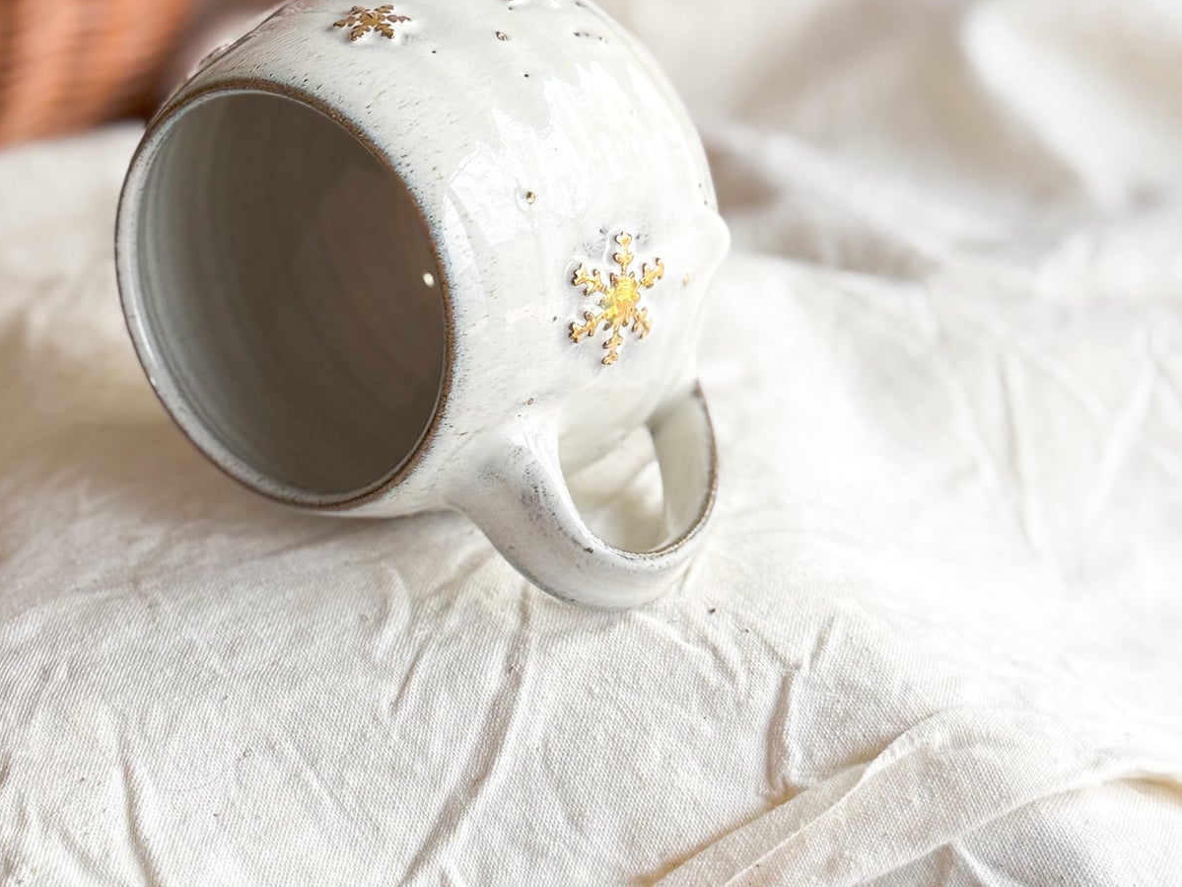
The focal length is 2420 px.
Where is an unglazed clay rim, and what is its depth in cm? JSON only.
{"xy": [161, 364], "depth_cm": 43.3}
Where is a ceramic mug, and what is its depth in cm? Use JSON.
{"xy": [432, 264], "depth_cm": 44.5}
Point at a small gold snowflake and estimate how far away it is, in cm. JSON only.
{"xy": [615, 300], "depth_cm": 40.5}
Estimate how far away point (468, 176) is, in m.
0.391
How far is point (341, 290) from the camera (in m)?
0.466
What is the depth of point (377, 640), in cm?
41.4
